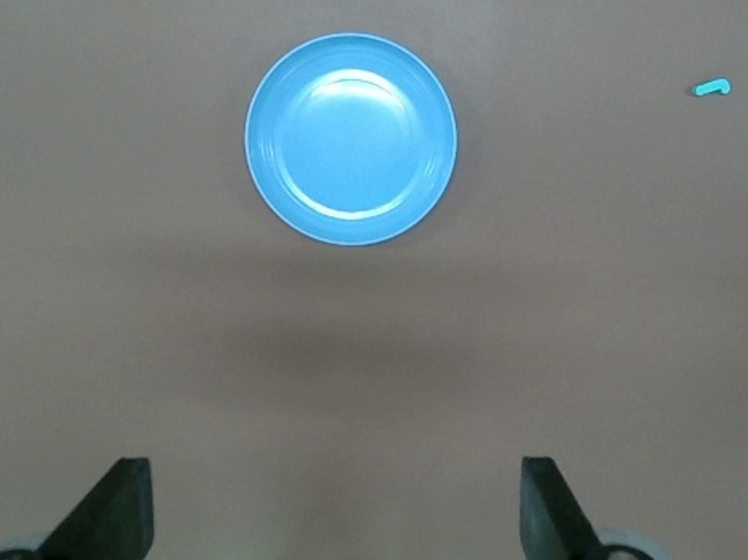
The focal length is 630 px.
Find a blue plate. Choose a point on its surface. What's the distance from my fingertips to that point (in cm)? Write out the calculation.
Where the fingertips would meet: pixel (338, 470), depth: about 16.4 cm
Blue plate: pixel (349, 134), depth: about 60.0 cm
Ahead = object depth - fingertip depth = 60.0 - 16.4 = 43.6 cm
Right of the fingertips: about -1.7 cm
Down from the fingertips: about -15.8 cm
Straight-line distance = sqrt(ahead^2 + right^2 + down^2) = sqrt(43.6^2 + (-1.7)^2 + (-15.8)^2) = 46.4 cm
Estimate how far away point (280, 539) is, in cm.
69.2
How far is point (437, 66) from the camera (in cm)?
60.0
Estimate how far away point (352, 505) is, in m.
0.686
